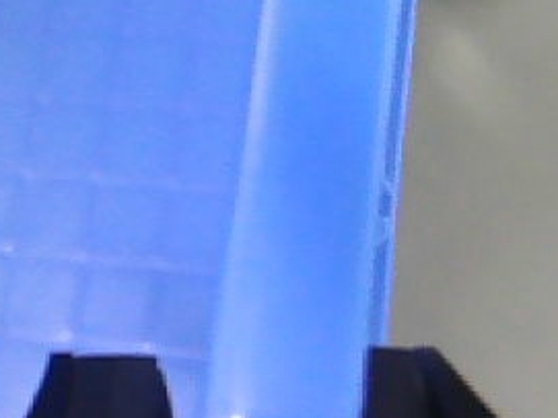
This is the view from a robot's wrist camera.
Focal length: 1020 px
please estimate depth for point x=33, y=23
roughly 287 millimeters
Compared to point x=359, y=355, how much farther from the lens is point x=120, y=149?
roughly 162 millimeters
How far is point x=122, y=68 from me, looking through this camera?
roughly 281 millimeters
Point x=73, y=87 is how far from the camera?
roughly 281 millimeters
